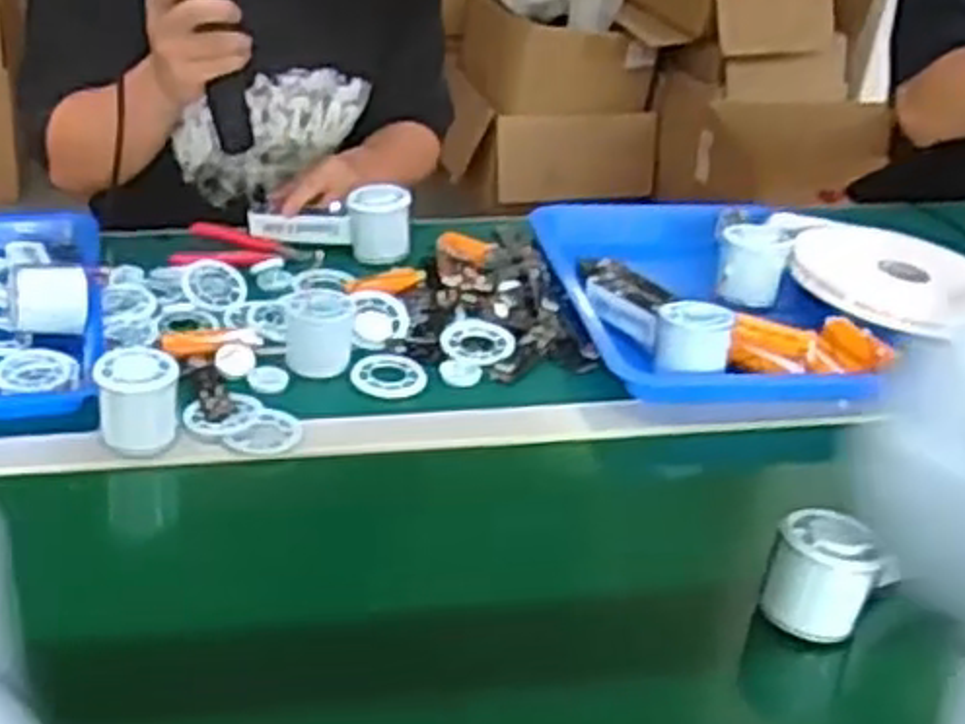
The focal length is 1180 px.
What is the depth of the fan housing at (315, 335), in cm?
92.2
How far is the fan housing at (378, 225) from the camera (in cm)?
108.4
